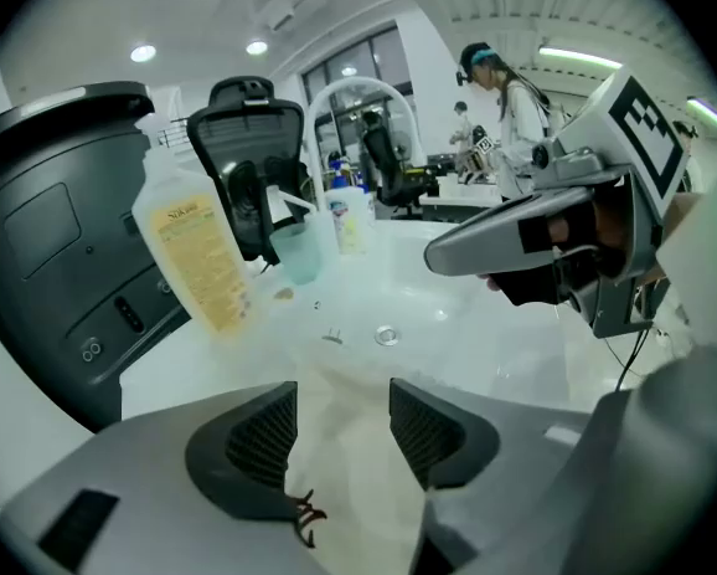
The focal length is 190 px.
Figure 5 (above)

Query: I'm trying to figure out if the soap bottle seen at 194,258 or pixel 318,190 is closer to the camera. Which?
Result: The soap bottle seen at 194,258 sits closer.
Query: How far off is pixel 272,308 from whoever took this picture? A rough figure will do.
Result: It's 29 cm away.
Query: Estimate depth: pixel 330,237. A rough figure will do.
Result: Approximately 36 cm.
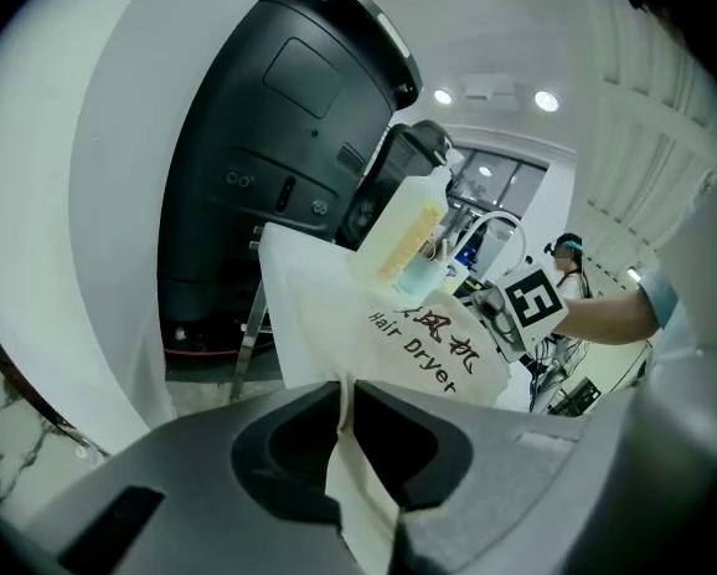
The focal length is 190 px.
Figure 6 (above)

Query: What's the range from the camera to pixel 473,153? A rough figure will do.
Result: Estimated at 473 cm.
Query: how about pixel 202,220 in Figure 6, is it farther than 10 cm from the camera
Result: Yes
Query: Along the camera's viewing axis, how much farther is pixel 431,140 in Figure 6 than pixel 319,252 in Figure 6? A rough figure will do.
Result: Pixel 431,140 in Figure 6 sits 43 cm further back.
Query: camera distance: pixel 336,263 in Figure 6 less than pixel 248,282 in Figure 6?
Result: Yes
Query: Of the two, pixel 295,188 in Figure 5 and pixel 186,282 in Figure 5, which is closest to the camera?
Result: Pretty sure it's pixel 186,282 in Figure 5.
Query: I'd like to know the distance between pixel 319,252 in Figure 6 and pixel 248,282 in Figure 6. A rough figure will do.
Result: 28 cm or so.
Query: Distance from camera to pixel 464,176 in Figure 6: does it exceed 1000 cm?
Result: No
